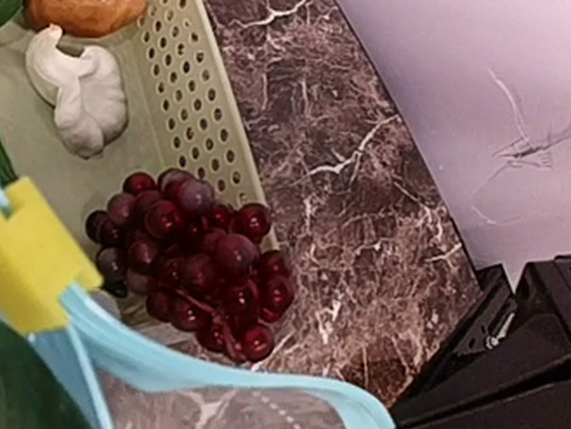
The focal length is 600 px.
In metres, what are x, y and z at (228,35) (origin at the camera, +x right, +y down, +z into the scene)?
(-0.049, -0.164, 0.530)

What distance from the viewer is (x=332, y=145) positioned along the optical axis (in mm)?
583

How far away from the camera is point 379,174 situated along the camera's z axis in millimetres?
622

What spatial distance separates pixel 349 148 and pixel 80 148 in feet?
0.993

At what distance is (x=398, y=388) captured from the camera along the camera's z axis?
0.542 metres

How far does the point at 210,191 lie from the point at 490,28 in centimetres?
49.0

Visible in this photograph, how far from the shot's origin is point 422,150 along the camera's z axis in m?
0.767

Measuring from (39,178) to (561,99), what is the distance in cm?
56.3

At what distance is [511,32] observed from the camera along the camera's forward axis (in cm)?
64.2

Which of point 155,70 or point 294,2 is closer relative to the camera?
point 155,70

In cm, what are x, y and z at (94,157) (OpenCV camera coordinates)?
(-12.9, -4.0, 39.0)

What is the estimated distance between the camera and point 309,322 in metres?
0.486

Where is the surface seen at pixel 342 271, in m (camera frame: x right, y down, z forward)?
(0.052, 0.051, 0.534)

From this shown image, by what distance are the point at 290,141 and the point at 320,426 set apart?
401 millimetres

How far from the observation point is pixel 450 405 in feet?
0.532

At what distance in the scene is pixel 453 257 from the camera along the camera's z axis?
0.679 m

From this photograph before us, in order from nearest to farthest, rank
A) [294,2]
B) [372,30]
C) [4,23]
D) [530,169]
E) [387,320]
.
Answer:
[4,23]
[387,320]
[294,2]
[530,169]
[372,30]

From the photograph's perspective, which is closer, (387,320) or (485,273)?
(387,320)

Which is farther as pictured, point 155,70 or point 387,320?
point 387,320

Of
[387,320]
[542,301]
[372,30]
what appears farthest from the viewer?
[372,30]

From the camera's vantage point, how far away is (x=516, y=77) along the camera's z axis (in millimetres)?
658

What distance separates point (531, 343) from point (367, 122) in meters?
0.488

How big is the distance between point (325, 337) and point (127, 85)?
0.848 feet
